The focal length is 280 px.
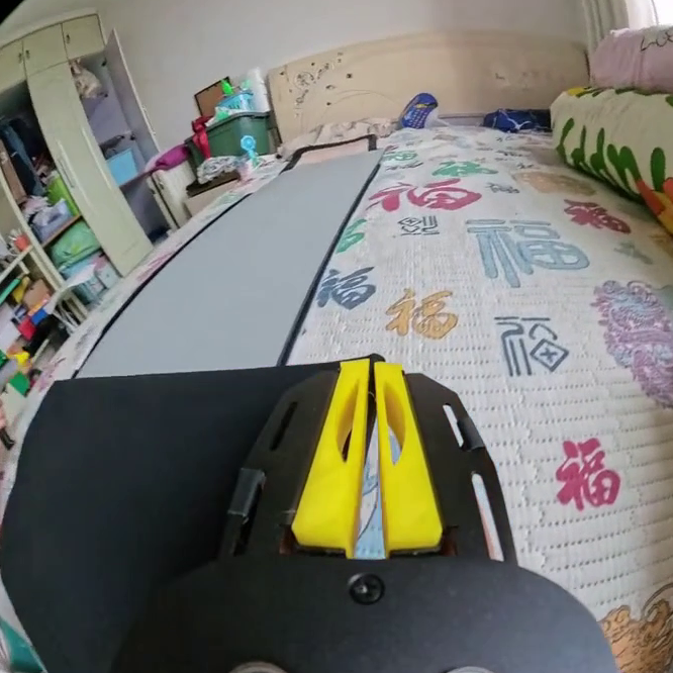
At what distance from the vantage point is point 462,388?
0.903ft

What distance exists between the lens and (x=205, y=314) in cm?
52.5

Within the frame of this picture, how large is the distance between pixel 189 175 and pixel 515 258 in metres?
3.370

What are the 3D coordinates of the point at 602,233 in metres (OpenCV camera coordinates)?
(0.538, -0.237, 0.406)

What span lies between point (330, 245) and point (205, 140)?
2.676 metres

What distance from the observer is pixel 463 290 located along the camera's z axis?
1.249 feet

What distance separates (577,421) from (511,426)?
0.072 meters

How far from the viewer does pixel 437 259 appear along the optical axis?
17.89 inches

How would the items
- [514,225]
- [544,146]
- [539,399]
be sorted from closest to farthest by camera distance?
[539,399]
[514,225]
[544,146]

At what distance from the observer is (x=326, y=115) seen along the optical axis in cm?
222.4

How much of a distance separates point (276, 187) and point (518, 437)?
1400 millimetres

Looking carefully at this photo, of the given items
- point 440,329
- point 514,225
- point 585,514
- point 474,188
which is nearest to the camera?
point 585,514

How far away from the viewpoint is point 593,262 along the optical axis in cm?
35.1

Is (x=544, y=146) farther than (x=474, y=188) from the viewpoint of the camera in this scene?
Yes

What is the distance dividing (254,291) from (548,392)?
0.490m

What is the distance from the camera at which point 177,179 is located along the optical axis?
257.2 cm

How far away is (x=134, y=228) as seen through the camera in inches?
120.45

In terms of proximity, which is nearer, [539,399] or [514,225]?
[539,399]

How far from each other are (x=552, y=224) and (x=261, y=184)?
1571mm

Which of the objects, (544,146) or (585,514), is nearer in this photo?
(585,514)

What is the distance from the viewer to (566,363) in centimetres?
25.0

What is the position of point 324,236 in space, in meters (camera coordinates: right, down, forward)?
(-0.029, -0.219, 0.613)

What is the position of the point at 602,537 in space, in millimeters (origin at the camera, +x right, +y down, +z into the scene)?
(216, 159, 125)
